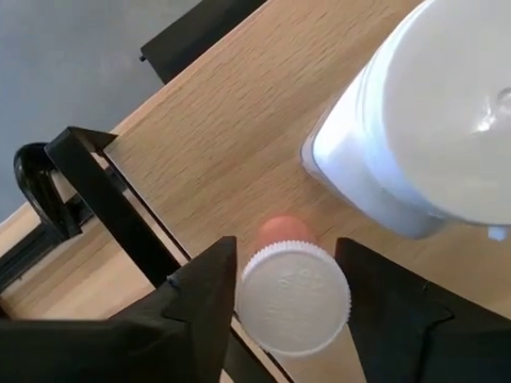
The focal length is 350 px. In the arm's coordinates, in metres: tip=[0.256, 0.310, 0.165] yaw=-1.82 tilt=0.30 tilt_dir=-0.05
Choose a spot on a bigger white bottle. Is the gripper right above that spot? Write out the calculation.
Bigger white bottle: pixel (472, 117)
Where the gripper would land: (292, 254)
Error right in the picture ≈ 0.027 m
Error up in the picture ≈ 0.034 m
Picture right, in the arm's axes = (cos(yaw), sin(yaw)) = (cos(-1.82), sin(-1.82)) = (-0.247, -0.969)
Picture up, in the arm's axes = (-sin(yaw), cos(yaw)) = (0.969, -0.247)
Move = error right · picture right + error up · picture up = 0.027 · (-0.247, -0.969) + 0.034 · (0.969, -0.247) = (0.026, -0.035) m
Goal = tip + move = (0.256, 0.310) + (0.026, -0.035) = (0.282, 0.275) m
Distance to move = √(0.026² + (-0.035)²) = 0.044 m
Lined up (within 0.02 m)? 0.044 ≥ 0.02, so no
